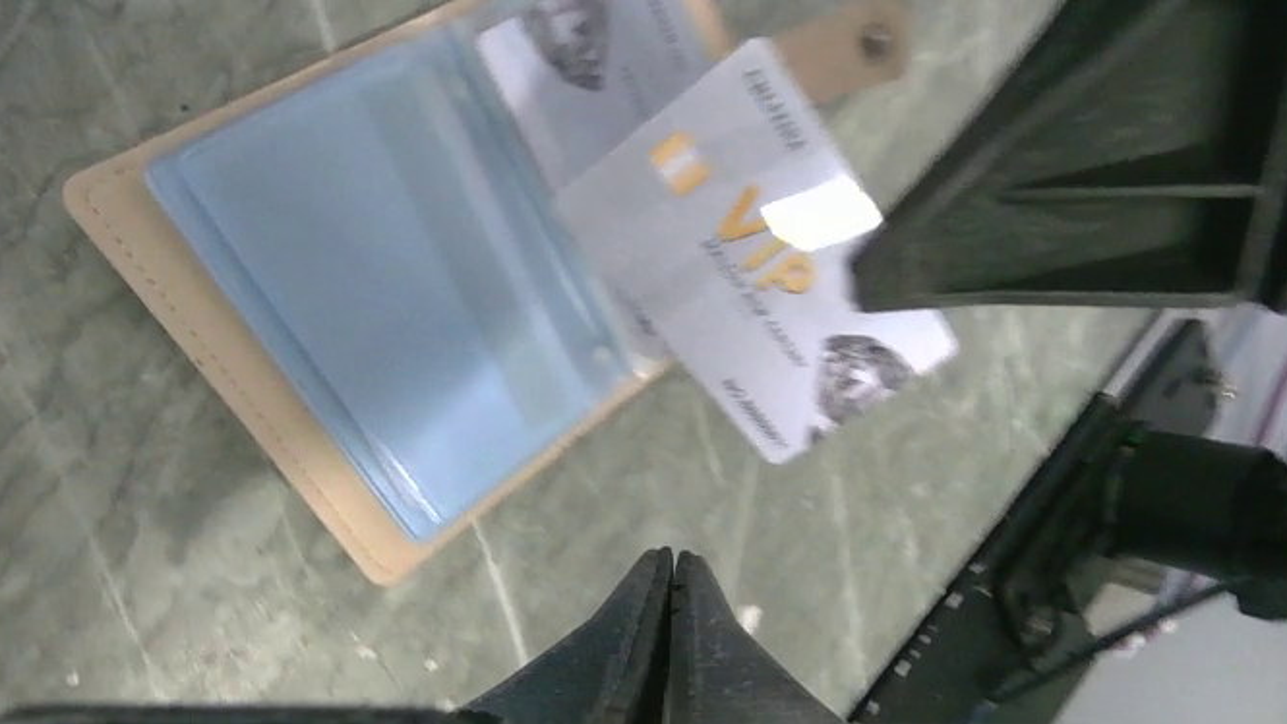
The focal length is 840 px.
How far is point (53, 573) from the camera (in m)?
0.165
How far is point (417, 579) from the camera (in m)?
0.211
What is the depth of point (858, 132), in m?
0.273
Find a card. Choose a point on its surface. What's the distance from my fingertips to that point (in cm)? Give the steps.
Where the fingertips would meet: pixel (673, 568), depth ≈ 14.9 cm
Card: pixel (718, 217), depth ≈ 17.6 cm
Ahead = object depth − fingertip depth = 17.6 − 14.9 = 2.7 cm
Right of the fingertips ≈ 0.8 cm
Down from the fingertips ≈ -7.0 cm
Total distance = √(ahead² + right² + down²) = √(2.7² + 0.8² + (-7.0)²) = 7.5 cm
